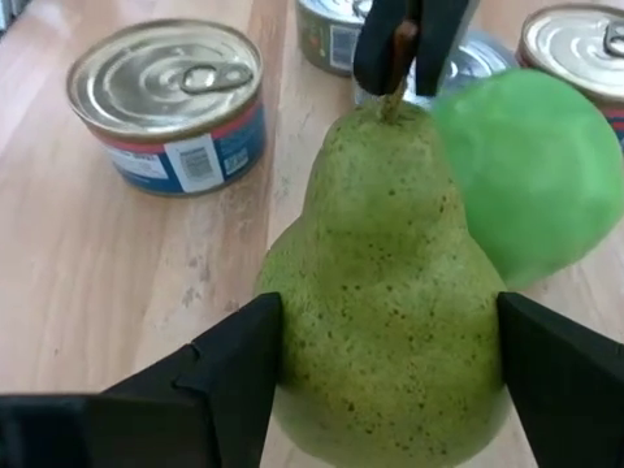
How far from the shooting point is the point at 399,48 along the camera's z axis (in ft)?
0.23

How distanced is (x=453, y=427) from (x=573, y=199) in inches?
3.25

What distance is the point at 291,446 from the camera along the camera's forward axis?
145mm

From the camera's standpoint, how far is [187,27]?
21.4 centimetres

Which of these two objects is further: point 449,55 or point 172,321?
point 172,321

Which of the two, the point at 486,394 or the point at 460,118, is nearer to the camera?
the point at 486,394

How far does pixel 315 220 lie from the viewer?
92 mm

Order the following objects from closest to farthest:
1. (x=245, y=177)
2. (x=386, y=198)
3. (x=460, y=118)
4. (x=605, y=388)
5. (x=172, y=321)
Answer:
(x=605, y=388) < (x=386, y=198) < (x=460, y=118) < (x=172, y=321) < (x=245, y=177)

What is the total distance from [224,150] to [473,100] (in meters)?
0.11

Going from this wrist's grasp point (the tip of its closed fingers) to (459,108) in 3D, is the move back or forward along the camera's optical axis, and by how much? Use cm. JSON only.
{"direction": "forward", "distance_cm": 3.0}

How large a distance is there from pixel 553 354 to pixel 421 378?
1.04 inches

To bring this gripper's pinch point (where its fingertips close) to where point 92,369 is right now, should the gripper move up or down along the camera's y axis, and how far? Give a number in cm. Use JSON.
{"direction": "down", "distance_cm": 3.2}

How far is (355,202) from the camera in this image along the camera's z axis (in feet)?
0.27

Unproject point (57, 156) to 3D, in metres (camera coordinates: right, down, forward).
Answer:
(-0.131, -0.040, 0.227)

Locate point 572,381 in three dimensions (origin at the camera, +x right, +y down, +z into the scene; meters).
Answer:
(0.045, 0.025, 0.068)

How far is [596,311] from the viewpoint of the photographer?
0.17 meters

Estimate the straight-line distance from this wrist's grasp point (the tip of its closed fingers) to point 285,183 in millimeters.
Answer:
117

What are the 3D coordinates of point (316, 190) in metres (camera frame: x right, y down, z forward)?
(0.001, -0.009, 0.091)

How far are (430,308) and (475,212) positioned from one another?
61mm

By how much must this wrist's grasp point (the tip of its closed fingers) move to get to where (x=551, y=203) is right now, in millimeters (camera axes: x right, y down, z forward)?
(56, -28, 18)

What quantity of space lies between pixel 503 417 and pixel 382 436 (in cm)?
3.1

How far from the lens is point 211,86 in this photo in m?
0.19

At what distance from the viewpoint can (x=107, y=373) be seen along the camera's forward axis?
162 millimetres

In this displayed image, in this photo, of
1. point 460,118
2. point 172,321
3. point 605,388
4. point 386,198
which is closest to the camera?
point 605,388

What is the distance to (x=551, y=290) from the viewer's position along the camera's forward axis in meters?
0.17

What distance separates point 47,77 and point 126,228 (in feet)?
0.45

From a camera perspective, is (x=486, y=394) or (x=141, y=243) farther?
(x=141, y=243)
